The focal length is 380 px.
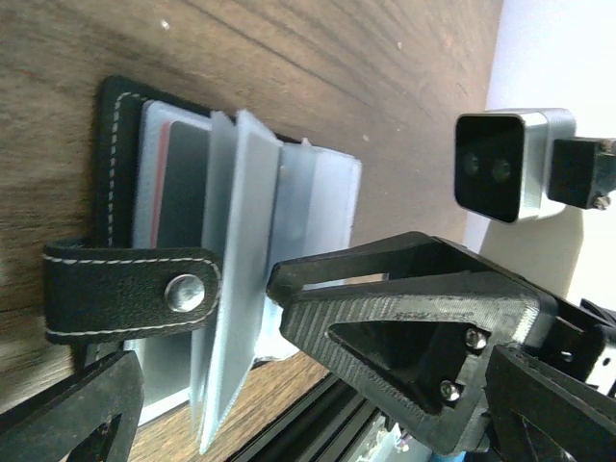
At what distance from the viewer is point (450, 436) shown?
0.13m

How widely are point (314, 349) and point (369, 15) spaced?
0.19m

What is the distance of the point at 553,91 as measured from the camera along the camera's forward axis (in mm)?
615

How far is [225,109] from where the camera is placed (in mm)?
133

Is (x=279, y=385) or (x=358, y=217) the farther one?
(x=358, y=217)

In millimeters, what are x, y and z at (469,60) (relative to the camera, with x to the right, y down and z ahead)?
(192, -213, 457)

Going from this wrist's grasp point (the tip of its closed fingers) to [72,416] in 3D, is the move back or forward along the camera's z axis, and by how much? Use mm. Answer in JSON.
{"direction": "back", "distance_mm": 26}

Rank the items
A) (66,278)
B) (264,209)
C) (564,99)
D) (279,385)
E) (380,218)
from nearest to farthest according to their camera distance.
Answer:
(66,278), (264,209), (279,385), (380,218), (564,99)

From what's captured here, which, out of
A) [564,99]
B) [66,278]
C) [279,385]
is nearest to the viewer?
[66,278]

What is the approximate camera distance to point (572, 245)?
141 millimetres

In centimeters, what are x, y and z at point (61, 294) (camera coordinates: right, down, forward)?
(-5.3, 1.3, 8.0)

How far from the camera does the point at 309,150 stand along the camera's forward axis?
16.7 cm

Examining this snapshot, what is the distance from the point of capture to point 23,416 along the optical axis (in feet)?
0.20

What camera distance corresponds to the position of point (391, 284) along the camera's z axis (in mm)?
128

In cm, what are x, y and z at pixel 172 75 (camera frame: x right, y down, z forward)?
(-4.2, -4.8, 11.3)

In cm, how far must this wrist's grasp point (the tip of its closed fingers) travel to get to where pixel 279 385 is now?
11.6

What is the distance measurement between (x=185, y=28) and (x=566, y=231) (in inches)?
5.99

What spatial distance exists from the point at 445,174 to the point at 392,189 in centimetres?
18.3

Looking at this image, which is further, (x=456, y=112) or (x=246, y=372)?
(x=456, y=112)

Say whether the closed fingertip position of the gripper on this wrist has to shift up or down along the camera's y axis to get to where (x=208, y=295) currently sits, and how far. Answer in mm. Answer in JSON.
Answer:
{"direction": "up", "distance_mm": 19}

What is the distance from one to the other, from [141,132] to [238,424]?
0.14 meters

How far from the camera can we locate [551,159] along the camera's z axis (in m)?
0.14

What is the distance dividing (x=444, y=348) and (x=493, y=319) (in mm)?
23

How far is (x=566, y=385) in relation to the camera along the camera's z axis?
0.229ft

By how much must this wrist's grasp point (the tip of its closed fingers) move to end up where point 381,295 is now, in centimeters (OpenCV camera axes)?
(2.2, -1.5, 2.7)

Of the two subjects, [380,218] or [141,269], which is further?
[380,218]

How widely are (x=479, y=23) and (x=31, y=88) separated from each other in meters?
0.54
